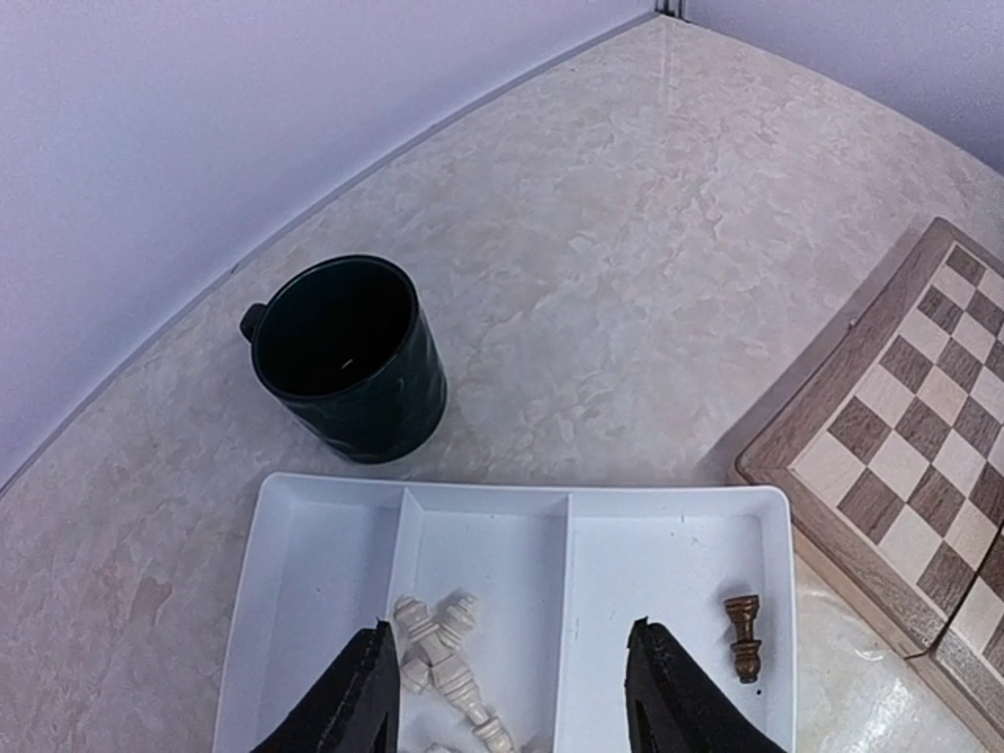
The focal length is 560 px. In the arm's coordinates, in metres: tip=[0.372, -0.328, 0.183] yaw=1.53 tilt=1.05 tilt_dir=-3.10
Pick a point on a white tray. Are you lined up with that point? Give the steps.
White tray: at (567, 565)
Going straight down, the gripper lands at: (558, 680)
Error right in the picture ≈ 0.007 m
Error up in the picture ≈ 0.054 m
Picture right, in the arm's axes = (cos(yaw), sin(yaw)) = (cos(1.53), sin(1.53)) = (0.041, 0.999)
Picture up, in the arm's axes = (-sin(yaw), cos(yaw)) = (-0.999, 0.041)
Move = error right × picture right + error up × picture up = 0.007 × (0.041, 0.999) + 0.054 × (-0.999, 0.041) = (-0.054, 0.009) m
New position = tip + move = (0.372, -0.328) + (-0.054, 0.009) = (0.318, -0.319) m
Distance to move = √((-0.054)² + 0.009²) = 0.055 m
Lined up (within 0.02 m)? 0.055 ≥ 0.02, so no
